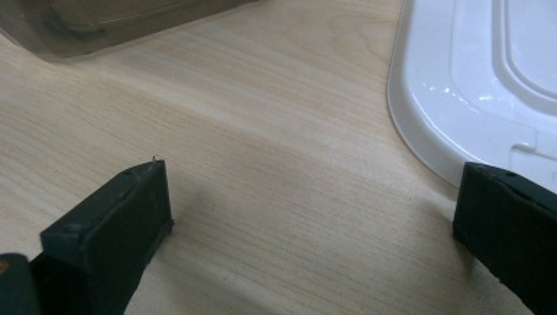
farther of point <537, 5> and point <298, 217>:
point <537, 5>
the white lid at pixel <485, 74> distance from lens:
4.5 in
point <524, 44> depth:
4.6 in
